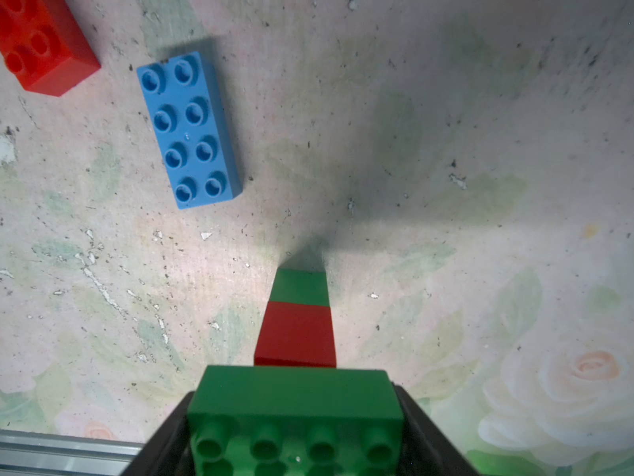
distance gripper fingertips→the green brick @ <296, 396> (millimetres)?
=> 20 mm away.
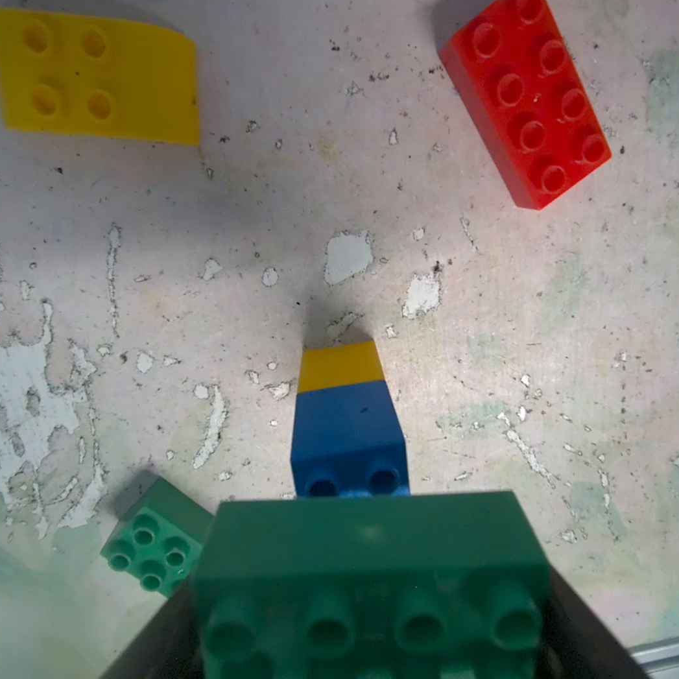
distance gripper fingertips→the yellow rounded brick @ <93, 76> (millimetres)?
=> 157 mm away.
